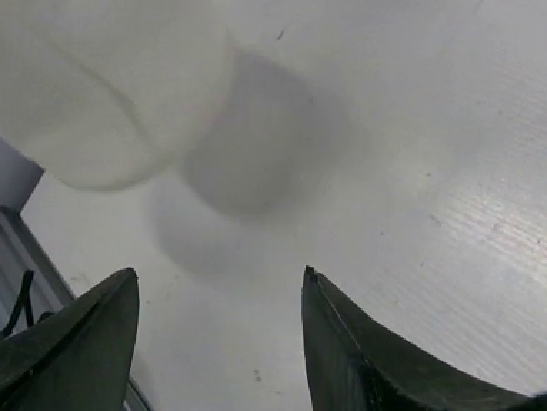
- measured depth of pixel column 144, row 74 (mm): 314
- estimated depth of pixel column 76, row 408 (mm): 93
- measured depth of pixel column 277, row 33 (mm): 489
